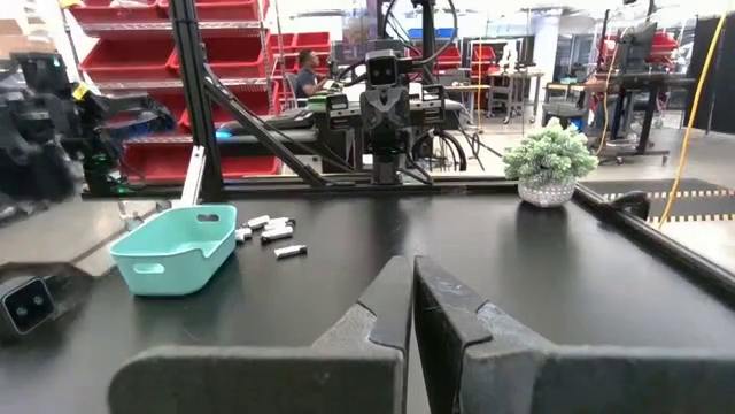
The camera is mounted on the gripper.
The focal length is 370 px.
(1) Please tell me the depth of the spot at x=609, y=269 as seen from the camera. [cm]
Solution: Depth: 47.1 cm.
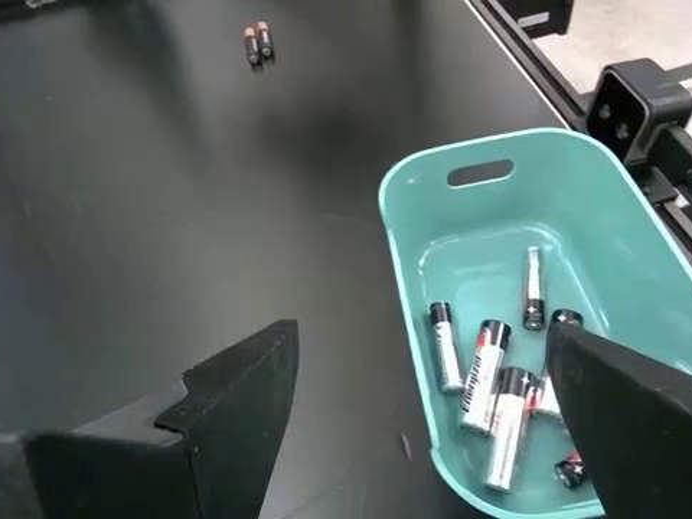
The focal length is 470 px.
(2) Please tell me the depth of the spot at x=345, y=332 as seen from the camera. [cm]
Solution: Depth: 24.1 cm.
